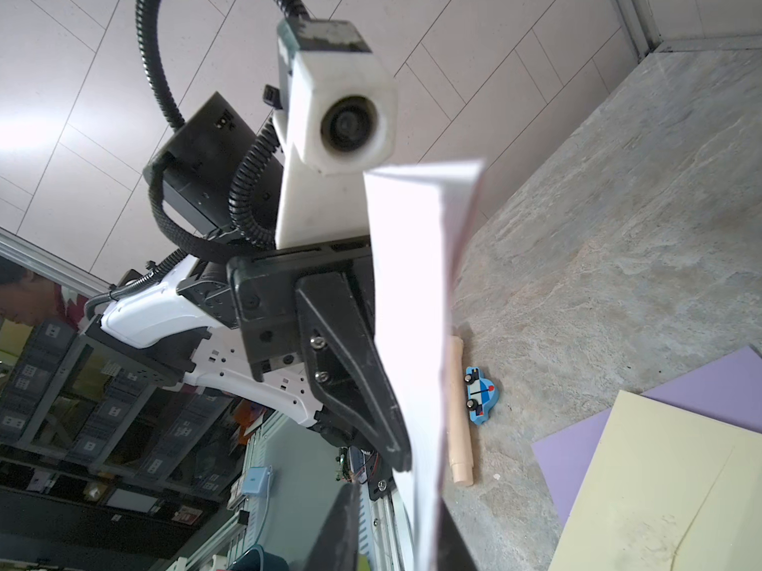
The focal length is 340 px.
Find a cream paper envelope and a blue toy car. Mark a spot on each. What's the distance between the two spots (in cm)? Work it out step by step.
Cream paper envelope: pixel (679, 512), depth ≈ 28.5 cm
Blue toy car: pixel (483, 393), depth ≈ 47.8 cm
Offset in the image plane ≈ 12.0 cm
Depth offset = 47.8 − 28.5 = 19.3 cm
Straight-line distance = √(offset in the image plane² + depth offset²) = √(12.0² + 19.3²) = 22.7 cm
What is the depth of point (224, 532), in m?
0.82
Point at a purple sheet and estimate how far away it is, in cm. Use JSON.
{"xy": [733, 391], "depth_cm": 30.0}
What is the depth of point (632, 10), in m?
0.58
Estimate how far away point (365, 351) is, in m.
0.13
